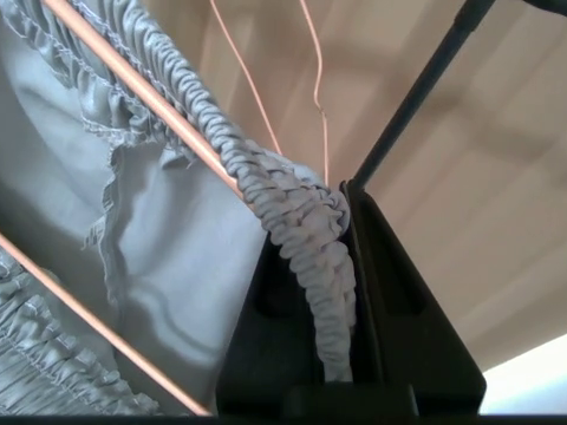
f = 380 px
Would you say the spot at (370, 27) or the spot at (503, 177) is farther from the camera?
spot at (503, 177)

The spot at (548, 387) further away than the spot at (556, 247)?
Yes.

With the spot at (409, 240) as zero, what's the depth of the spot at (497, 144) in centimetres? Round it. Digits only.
-18

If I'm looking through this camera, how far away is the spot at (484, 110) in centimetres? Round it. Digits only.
57

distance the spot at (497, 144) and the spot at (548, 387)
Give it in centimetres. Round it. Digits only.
66

